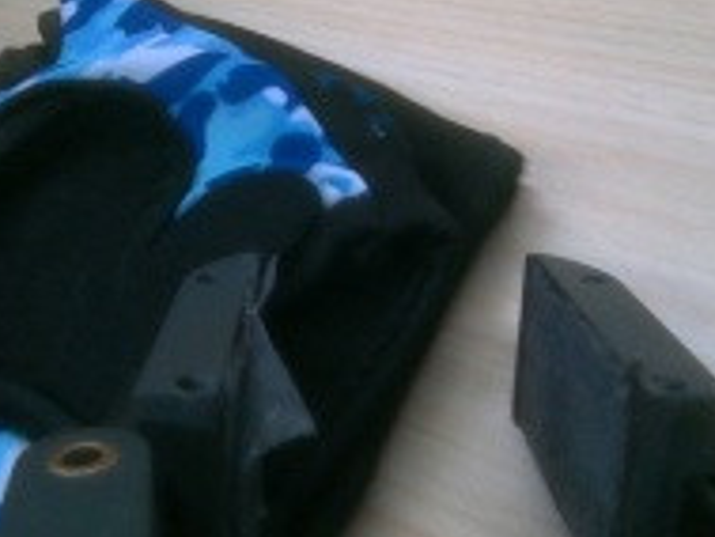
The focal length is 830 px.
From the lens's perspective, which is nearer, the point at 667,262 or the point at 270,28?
the point at 667,262

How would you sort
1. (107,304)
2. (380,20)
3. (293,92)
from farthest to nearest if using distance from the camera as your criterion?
1. (380,20)
2. (293,92)
3. (107,304)

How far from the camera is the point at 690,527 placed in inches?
2.56

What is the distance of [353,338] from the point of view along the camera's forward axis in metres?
0.117

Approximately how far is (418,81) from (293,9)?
0.120ft

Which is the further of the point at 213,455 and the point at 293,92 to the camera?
the point at 293,92

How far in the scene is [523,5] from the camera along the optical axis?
0.471 ft

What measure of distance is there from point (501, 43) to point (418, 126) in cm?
2.7

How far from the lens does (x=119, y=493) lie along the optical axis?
62 mm

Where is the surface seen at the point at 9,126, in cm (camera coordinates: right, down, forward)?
(-5.0, -2.0, 11.6)

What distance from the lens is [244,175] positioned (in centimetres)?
11.8

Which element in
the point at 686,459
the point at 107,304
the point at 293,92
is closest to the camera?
the point at 686,459

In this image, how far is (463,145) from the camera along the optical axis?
0.128m

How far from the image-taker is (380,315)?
119 mm

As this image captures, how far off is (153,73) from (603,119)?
0.072 metres

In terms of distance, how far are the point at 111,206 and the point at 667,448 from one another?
8.3cm

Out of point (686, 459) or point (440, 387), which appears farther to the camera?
point (440, 387)

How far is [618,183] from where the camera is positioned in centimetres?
12.2

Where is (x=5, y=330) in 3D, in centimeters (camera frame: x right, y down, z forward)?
(-5.2, 0.9, 12.0)

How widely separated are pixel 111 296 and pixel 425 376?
45mm

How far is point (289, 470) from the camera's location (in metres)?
0.104

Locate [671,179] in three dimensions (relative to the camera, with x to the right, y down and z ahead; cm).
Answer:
(4.4, -1.3, 11.9)
